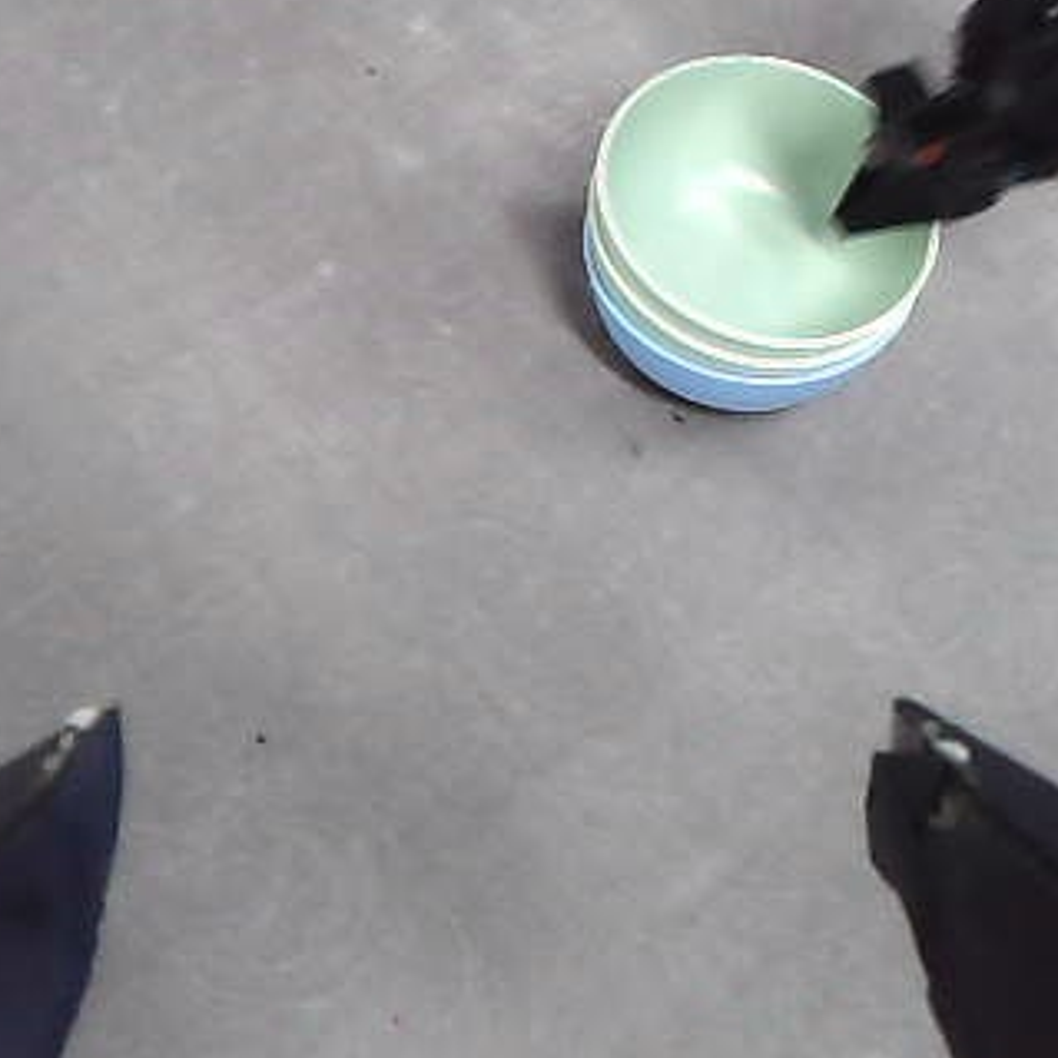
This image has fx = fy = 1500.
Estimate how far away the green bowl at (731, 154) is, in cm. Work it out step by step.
Real size ≈ 14.2 cm
Edges: (678, 67), (829, 347)
Apparent size = √((829 - 678)² + (347 - 67)²) = 318 px
Depth = focal length × real size / apparent size = 1500 × 14.2 / 318 = 67.0 cm
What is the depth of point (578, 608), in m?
0.589
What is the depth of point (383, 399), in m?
0.639
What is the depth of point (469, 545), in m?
0.603
